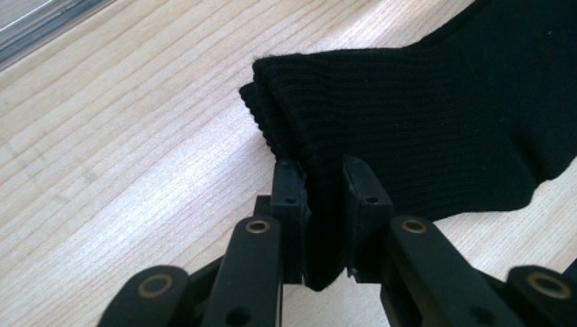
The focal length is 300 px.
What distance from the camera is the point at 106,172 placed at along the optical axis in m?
0.14

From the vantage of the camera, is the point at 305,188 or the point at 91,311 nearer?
the point at 305,188

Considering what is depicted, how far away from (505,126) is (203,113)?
0.17 m

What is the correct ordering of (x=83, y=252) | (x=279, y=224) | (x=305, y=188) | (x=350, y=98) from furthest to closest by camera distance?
(x=83, y=252), (x=350, y=98), (x=305, y=188), (x=279, y=224)

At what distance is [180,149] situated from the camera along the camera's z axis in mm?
149

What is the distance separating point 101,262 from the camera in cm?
14.0

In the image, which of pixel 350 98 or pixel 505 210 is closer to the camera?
pixel 350 98

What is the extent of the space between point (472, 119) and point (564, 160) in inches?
2.40

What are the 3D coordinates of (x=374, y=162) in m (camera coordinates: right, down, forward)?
(0.036, 0.000, 0.125)

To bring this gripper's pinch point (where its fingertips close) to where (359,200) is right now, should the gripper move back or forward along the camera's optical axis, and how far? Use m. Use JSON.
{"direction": "back", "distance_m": 0.037}

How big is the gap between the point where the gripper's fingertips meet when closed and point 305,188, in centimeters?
1.8

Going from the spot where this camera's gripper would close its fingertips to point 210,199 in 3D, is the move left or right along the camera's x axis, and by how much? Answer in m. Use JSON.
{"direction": "left", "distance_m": 0.049}

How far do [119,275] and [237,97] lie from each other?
0.342ft

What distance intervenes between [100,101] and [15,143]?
0.141 ft

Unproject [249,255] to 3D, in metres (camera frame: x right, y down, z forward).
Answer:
(-0.008, 0.019, 0.062)

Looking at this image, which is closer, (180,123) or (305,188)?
(305,188)

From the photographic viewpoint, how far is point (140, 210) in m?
0.14

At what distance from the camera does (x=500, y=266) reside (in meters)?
0.16

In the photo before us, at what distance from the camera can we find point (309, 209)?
0.315ft

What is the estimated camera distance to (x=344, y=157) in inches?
4.08

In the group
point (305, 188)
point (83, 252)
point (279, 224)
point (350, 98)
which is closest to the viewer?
point (279, 224)

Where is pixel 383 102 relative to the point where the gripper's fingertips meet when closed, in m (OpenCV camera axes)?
(0.032, -0.034, 0.015)

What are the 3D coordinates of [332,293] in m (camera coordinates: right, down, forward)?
(0.022, 0.066, 0.149)

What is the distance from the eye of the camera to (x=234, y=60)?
0.511ft

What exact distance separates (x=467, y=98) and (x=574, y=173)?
0.08 m

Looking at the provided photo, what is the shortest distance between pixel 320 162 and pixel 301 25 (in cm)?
10.1

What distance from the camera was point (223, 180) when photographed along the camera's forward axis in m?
0.15
